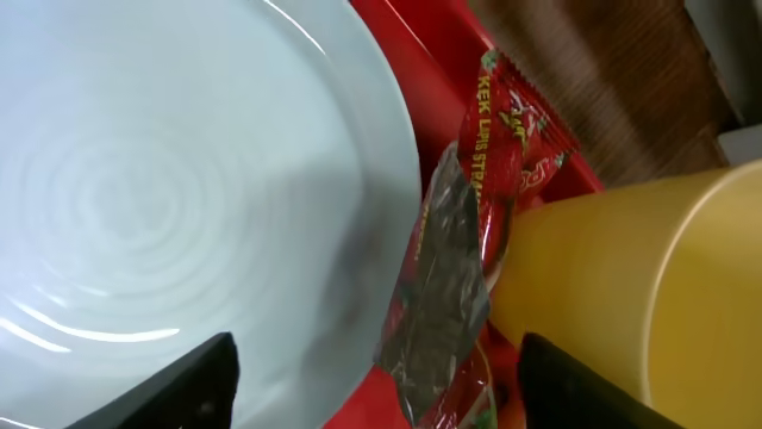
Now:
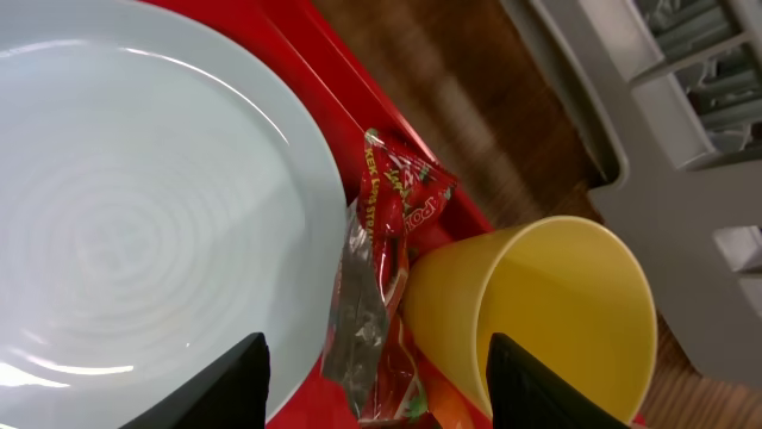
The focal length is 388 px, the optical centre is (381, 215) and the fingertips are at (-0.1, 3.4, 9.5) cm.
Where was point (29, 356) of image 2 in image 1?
[33, 313]
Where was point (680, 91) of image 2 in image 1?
out of view
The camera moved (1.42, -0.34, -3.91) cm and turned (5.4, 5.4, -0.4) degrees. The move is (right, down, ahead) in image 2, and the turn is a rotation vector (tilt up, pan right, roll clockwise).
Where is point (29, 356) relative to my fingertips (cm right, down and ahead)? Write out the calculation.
Match in image 1: (33, 313)
Lens distortion: small
With the camera's turn undone = (33, 313) rotated by (-5.4, -5.4, 0.4) degrees = (-53, 362)
Parallax in x = -53 - 29 = -82 px
Pixels from centre = -53 - 381 = -434 px
Depth = (focal length * move right - pixels from centre * move ahead) / parallax = (388 * 1.42 - (-434) * (-3.91)) / (-82) = (550.96 - 1696.94) / (-82) = -1145.98 / (-82) = 14.0 cm
Right of the camera: about -12.9 cm
Down from the camera: about 5.2 cm
Offset = (right, down, depth) - fingertips = (-12.9, 5.2, 14.0) - (-0.1, 3.4, 9.5) = (-12.8, 1.8, 4.5) cm
Between the fingers? no
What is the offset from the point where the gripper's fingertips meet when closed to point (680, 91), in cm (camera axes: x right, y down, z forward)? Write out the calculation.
Match in image 1: out of view, so can't triangulate
Depth: about 17.3 cm
Right of the camera: about 13.5 cm
Down from the camera: about -5.6 cm
Offset = (right, down, depth) - fingertips = (13.5, -5.6, 17.3) - (-0.1, 3.4, 9.5) = (13.6, -9.0, 7.8) cm
Between the fingers? no
